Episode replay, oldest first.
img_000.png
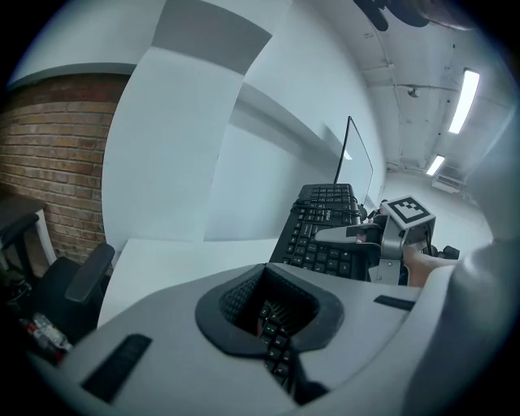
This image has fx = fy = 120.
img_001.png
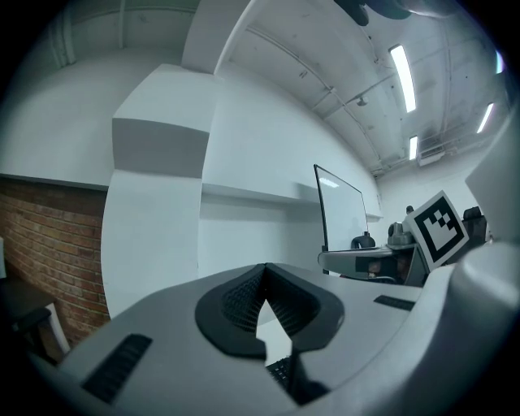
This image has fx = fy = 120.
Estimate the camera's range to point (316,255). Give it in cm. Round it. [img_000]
roughly 19 cm

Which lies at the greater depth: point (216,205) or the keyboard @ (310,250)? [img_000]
point (216,205)

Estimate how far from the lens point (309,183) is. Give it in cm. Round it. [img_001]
roughly 102 cm

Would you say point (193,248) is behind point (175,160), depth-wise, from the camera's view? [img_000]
yes

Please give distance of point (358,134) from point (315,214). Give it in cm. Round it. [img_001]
roughly 240 cm

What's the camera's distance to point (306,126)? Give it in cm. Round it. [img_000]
roughly 66 cm

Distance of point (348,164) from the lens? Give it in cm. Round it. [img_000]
roughly 80 cm

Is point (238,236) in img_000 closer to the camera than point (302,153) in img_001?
yes

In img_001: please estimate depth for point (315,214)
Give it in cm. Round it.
roughly 122 cm

